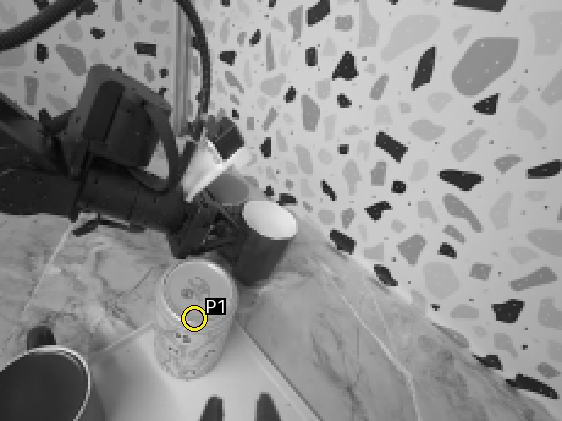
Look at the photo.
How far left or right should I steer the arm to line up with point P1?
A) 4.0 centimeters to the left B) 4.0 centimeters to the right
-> A) 4.0 centimeters to the left
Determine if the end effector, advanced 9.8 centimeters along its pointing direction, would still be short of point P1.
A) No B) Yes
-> B) Yes
